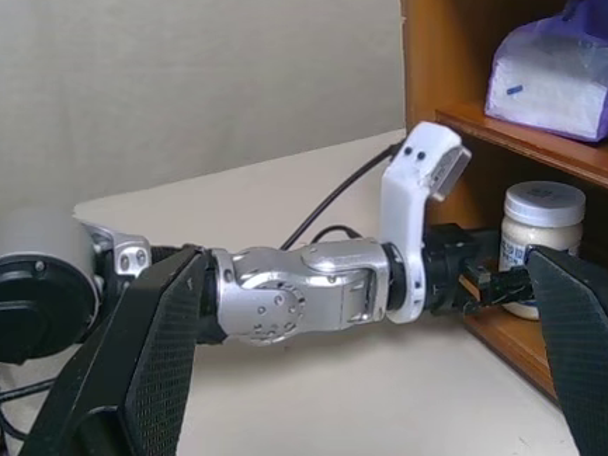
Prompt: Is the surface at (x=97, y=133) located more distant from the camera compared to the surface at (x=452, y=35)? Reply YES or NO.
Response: YES

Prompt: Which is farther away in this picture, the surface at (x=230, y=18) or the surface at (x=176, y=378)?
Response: the surface at (x=230, y=18)

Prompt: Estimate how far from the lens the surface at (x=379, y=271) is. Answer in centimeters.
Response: 34 cm

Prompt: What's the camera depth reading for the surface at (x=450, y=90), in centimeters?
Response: 37 cm

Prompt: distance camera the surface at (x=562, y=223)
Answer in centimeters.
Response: 34 cm

